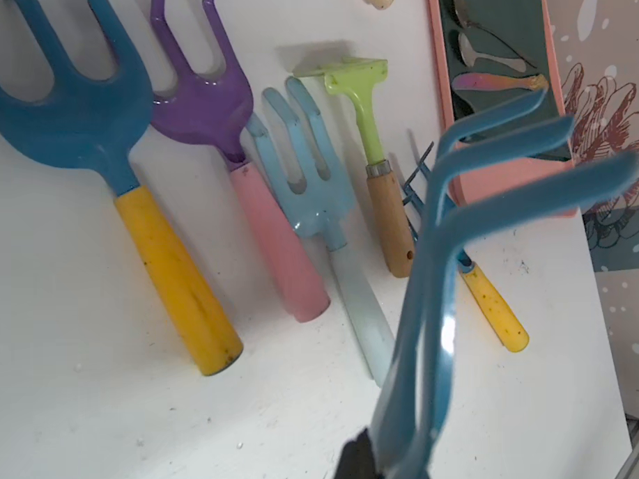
Looking at this photo, what's the depth of the spot at (362, 407)? A rough figure will do. Reply in plain English.
=> The depth is 35 centimeters.
What is the direct line distance between the spot at (362, 407) and the spot at (350, 181)? A rough figure will do. Reply in plain English.
=> It comes to 15 centimeters.
Which of these is closer to the viewer: the spot at (329, 248) or the spot at (383, 413)? Reply in plain English.
=> The spot at (383, 413) is closer to the camera.
